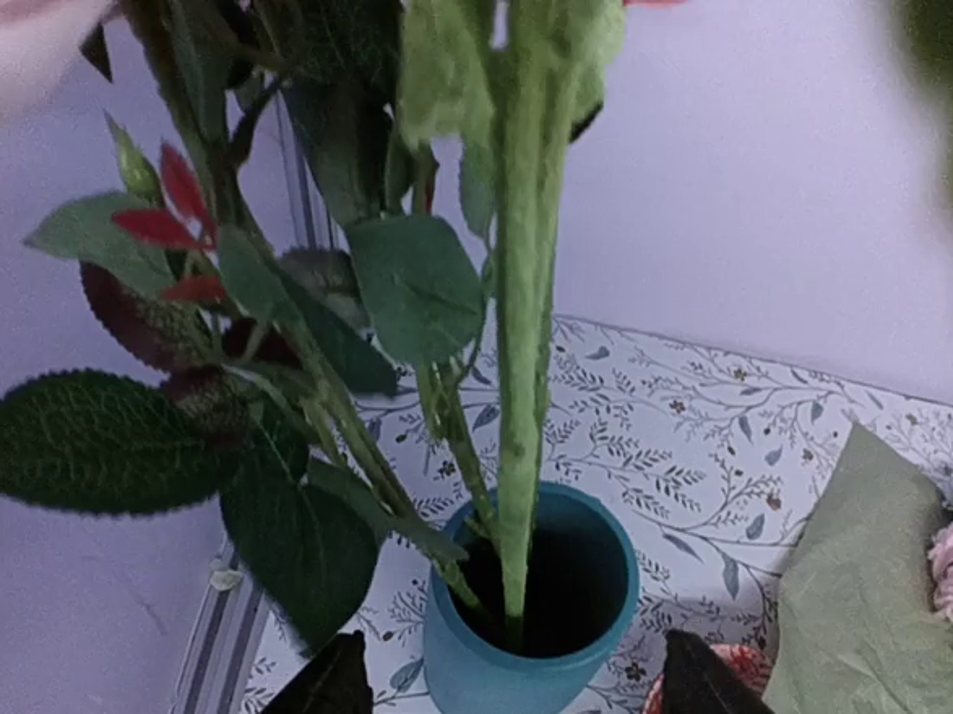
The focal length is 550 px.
- Does the vase seen at (495, 693) have to move farther from or closer to the camera to get to the small red patterned dish seen at (752, 666)?
= farther
- Going by the photo, to move the vase seen at (495, 693) to where the small red patterned dish seen at (752, 666) is, would you go right or left?
= right
- robot gripper, reach the small red patterned dish seen at (752, 666): which vertical image direction?
= down
